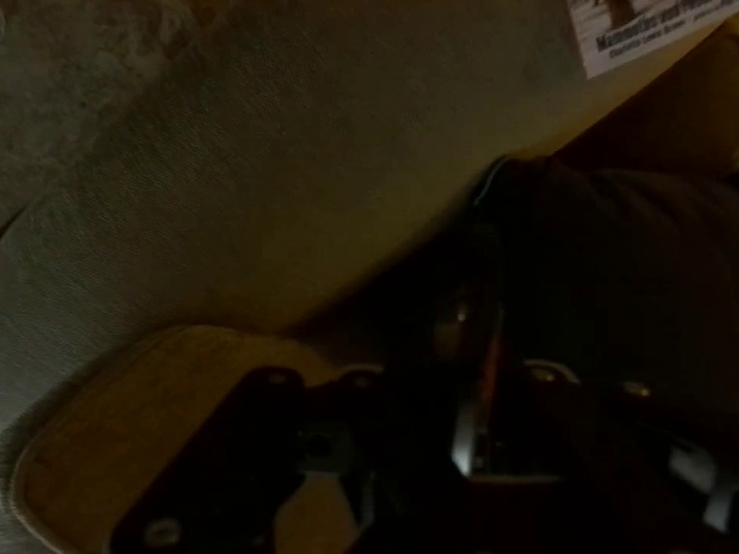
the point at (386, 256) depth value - 549 mm
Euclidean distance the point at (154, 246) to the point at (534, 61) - 336 mm
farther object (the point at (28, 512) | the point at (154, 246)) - the point at (154, 246)
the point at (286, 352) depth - 519 mm
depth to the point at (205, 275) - 478 mm
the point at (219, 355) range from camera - 471 mm
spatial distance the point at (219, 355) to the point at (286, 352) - 69 mm
